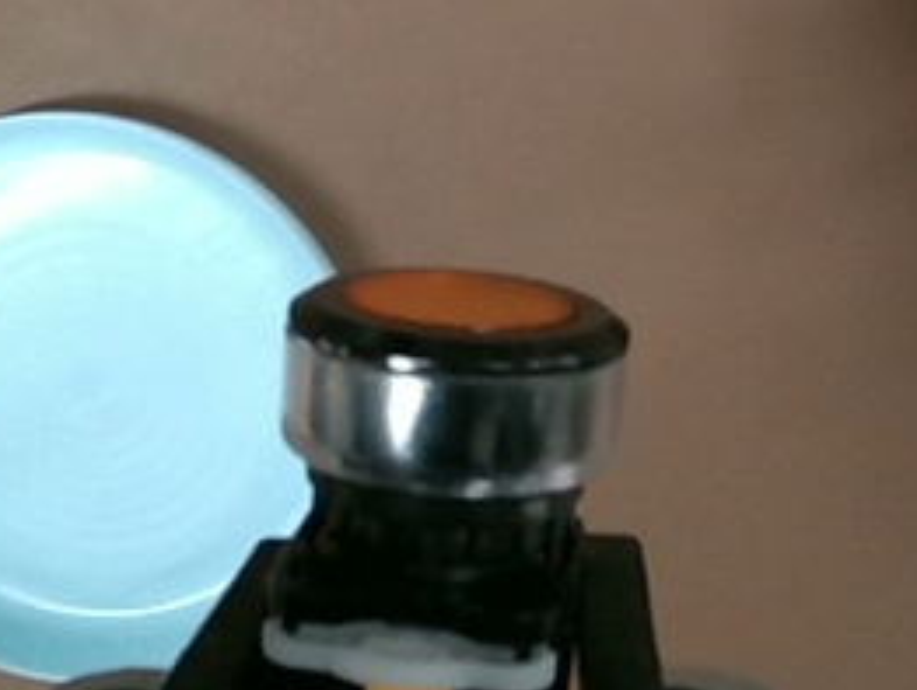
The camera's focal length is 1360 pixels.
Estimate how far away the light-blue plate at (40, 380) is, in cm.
44.6
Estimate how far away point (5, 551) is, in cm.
43.9
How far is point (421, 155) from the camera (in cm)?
42.2
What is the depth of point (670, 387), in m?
0.431
